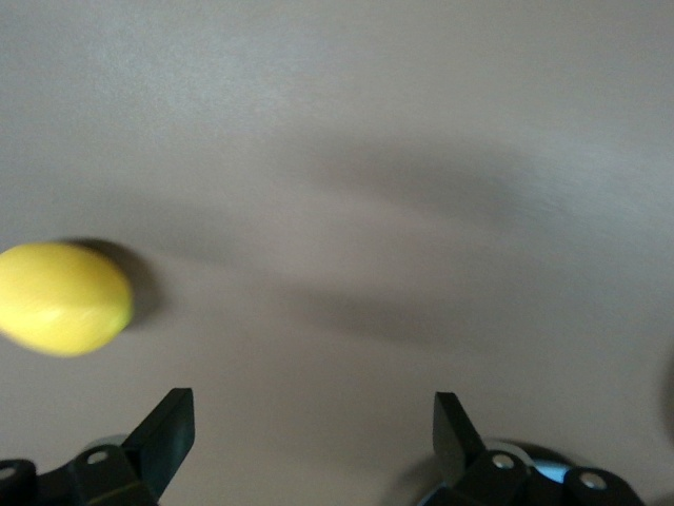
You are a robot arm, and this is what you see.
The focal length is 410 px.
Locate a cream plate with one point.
I can't see the cream plate here.

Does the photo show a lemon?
yes

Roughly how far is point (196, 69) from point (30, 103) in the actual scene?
about 10.3 centimetres

